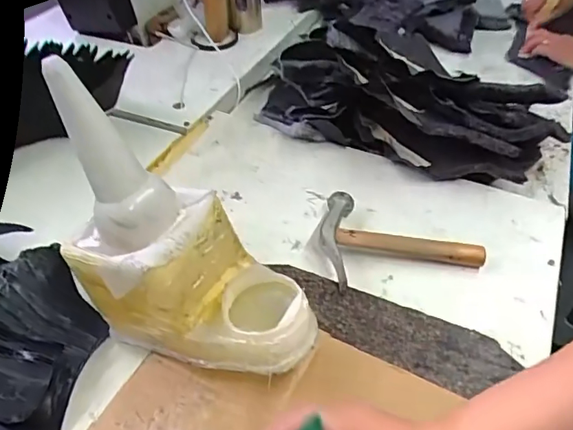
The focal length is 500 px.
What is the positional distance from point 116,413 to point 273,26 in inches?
33.38

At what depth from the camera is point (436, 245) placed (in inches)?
22.32

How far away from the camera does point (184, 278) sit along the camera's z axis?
0.413 metres

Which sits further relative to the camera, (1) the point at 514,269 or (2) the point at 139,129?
(2) the point at 139,129

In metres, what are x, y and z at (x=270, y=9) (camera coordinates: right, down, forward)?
(-0.035, -0.437, 1.071)

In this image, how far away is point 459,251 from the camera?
1.852 feet

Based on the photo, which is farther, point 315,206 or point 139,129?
point 139,129

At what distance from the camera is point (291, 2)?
43.03 inches

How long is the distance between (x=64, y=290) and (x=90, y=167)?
0.557ft

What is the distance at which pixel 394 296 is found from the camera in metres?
0.542

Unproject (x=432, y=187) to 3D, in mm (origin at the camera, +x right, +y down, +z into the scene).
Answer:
(197, -37, 677)

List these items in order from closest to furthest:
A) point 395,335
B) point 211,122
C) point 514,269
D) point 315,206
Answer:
point 395,335 → point 514,269 → point 315,206 → point 211,122

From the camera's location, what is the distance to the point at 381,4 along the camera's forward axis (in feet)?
3.486

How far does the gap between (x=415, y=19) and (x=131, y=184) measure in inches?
32.80

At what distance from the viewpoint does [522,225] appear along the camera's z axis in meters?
0.624

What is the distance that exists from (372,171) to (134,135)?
38.6 cm

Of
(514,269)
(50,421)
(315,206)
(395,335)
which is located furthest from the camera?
(315,206)

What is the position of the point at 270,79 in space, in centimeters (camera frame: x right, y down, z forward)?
(-2.8, -24.3, 90.3)

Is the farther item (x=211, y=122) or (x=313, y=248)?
(x=211, y=122)

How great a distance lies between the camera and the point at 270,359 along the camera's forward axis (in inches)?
16.35

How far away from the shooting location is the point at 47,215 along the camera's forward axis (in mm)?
547

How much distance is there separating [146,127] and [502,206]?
538 mm

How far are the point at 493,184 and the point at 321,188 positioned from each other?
0.766 feet
